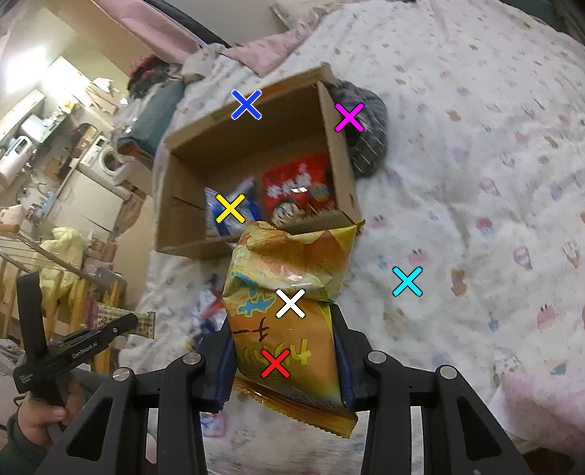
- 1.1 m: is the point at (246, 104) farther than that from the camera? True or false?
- false
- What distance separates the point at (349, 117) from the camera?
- 0.314 m
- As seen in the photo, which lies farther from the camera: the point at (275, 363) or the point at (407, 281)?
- the point at (407, 281)
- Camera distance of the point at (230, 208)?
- 0.337 m
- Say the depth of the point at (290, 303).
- 0.094 m
